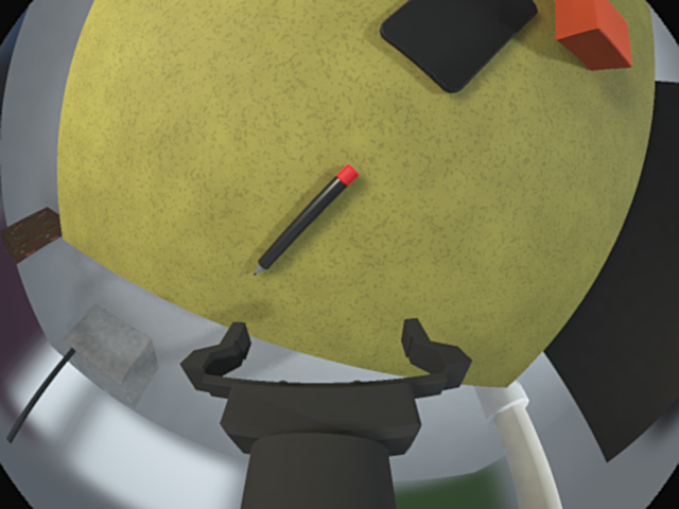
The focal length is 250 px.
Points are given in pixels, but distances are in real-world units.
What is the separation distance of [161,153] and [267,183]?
0.110 meters

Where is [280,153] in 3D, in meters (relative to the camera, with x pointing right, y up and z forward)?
(-0.044, 0.076, 0.172)

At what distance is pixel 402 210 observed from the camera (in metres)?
0.189

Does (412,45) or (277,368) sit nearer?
(412,45)

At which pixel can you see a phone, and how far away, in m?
(454, 35), 0.118 m

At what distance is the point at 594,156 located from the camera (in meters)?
0.149

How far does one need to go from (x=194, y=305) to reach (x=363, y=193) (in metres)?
0.214

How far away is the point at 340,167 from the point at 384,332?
167 mm

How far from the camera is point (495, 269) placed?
0.210 meters

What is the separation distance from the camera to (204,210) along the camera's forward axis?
19.2cm

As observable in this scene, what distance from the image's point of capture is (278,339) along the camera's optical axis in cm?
25.4

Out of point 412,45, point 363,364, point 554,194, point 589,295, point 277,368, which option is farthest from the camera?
point 277,368

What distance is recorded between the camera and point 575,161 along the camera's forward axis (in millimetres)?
156

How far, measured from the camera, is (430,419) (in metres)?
1.814

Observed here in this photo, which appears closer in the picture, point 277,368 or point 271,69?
point 271,69

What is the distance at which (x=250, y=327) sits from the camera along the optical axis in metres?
0.247

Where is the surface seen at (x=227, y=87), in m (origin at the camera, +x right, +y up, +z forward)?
(-0.087, 0.130, 0.148)

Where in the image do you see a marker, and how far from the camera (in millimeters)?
(307,217), 182 millimeters

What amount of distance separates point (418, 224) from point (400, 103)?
0.096 m
